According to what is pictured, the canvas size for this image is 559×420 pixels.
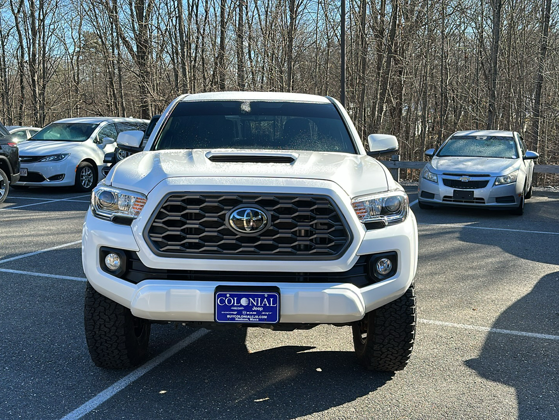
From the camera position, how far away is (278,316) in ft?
10.3

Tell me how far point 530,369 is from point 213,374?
2.03 metres

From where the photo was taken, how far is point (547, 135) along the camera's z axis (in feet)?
73.0

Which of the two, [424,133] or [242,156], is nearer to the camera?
[242,156]

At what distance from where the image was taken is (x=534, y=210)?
1217 centimetres

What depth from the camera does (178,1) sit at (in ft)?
76.9

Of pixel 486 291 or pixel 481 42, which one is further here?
pixel 481 42

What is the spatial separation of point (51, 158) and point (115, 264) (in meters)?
11.0

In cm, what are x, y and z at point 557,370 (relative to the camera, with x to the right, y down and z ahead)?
(178, 103, 390)

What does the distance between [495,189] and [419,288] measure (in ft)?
18.6

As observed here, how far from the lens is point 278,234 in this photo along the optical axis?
10.6 feet

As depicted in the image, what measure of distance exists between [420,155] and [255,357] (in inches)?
812

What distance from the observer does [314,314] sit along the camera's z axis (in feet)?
10.3

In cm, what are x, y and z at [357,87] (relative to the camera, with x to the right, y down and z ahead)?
(306, -477, 2359)

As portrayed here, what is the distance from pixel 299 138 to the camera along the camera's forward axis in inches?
184

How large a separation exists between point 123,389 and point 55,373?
0.52m

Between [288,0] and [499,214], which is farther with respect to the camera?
[288,0]

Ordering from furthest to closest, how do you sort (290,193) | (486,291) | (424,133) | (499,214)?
(424,133) → (499,214) → (486,291) → (290,193)

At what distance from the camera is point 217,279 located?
3219 millimetres

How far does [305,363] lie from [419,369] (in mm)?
725

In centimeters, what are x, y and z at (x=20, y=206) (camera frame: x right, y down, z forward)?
(-499, -7, 1147)

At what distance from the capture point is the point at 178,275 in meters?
3.21

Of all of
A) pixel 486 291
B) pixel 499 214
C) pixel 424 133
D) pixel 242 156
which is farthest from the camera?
pixel 424 133
